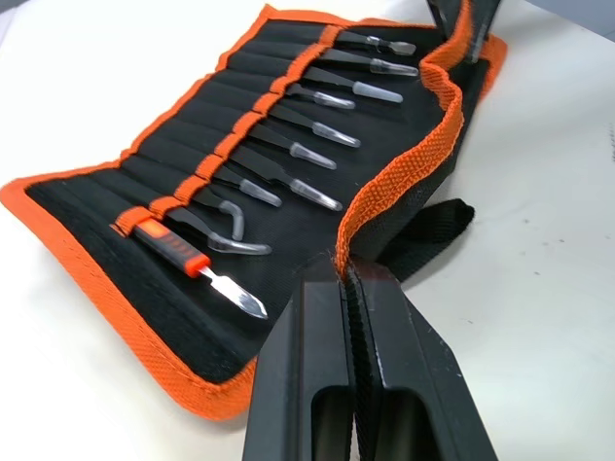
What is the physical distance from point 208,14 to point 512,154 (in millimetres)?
268

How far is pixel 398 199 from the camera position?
0.386 feet

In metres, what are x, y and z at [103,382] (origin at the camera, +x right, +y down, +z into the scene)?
(-0.069, 0.052, 0.129)

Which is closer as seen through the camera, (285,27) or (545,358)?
(545,358)

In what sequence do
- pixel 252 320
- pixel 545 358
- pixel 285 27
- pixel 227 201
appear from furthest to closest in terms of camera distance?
pixel 285 27
pixel 227 201
pixel 252 320
pixel 545 358

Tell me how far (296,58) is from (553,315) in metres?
0.176

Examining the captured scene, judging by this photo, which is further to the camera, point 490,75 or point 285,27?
point 285,27

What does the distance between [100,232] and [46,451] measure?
0.080 metres

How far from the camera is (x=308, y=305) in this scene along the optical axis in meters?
0.070

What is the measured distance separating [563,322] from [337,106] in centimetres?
13.1

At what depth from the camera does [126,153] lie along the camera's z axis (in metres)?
0.205

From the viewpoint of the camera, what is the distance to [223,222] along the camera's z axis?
16.1 centimetres

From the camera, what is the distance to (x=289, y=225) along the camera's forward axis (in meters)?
0.154

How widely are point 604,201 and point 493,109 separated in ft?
0.196

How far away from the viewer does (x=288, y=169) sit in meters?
0.170

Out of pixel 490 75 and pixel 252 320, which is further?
pixel 490 75

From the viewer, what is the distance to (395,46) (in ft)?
0.638

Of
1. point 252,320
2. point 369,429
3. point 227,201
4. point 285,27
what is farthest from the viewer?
point 285,27

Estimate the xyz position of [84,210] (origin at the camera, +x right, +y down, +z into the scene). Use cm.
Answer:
(-9.9, -0.9, 16.9)

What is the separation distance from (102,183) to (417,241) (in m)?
0.151

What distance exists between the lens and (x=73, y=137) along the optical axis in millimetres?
245

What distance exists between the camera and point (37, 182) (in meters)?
0.183

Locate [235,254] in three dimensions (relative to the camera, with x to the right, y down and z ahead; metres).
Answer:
(-0.028, 0.009, 0.151)
